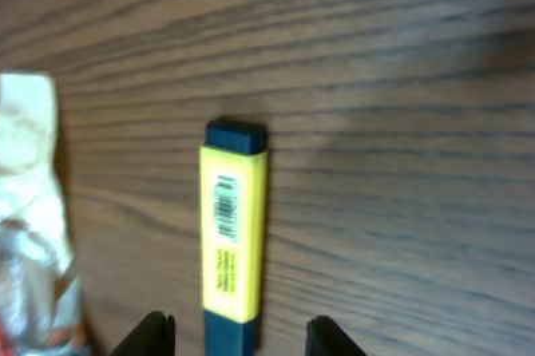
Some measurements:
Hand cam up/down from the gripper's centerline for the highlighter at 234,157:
up
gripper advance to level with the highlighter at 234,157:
7 centimeters
